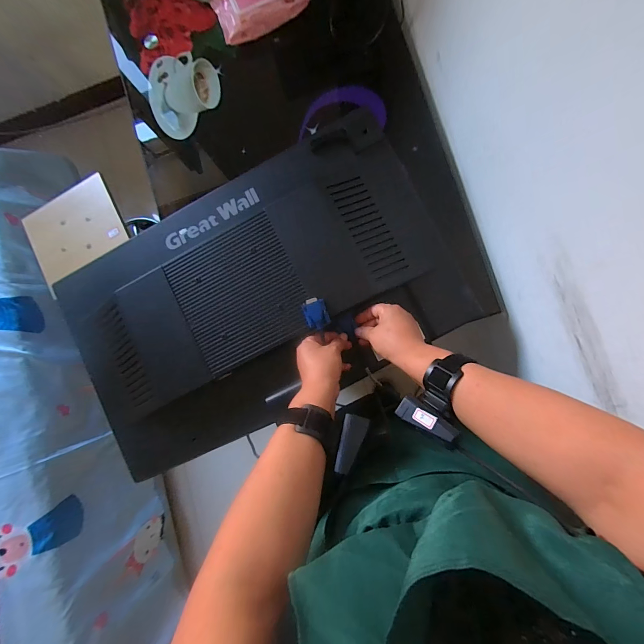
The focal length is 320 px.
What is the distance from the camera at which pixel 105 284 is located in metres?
0.544

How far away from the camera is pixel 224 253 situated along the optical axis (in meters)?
0.512

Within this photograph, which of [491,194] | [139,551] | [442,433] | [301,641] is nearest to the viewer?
[301,641]

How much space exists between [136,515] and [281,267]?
112.8 centimetres

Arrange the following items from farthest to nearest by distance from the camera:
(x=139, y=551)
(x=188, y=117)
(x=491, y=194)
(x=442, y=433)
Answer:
(x=139, y=551), (x=188, y=117), (x=491, y=194), (x=442, y=433)

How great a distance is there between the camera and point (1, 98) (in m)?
1.188

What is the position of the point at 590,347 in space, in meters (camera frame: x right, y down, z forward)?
(0.307, 0.029, 0.364)

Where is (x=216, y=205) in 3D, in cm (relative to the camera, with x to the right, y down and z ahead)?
(-18.1, -20.0, 54.5)

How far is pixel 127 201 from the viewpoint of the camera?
4.579 feet

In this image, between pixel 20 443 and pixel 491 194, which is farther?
pixel 20 443

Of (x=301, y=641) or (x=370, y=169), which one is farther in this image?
(x=370, y=169)

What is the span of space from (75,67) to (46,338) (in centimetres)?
108.7

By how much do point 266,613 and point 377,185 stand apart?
529mm

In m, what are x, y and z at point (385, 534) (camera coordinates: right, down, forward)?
(0.051, 0.172, 0.257)

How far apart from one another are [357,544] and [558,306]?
0.364 metres

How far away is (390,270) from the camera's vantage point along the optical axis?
491mm

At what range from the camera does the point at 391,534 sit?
254 mm

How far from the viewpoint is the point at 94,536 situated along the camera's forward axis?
3.187 feet

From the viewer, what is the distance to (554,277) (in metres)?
0.389

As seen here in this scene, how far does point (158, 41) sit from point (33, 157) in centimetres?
77.3

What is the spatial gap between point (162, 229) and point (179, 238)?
1.52 inches

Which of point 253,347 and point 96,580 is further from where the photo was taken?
point 96,580

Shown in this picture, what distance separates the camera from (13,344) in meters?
0.919
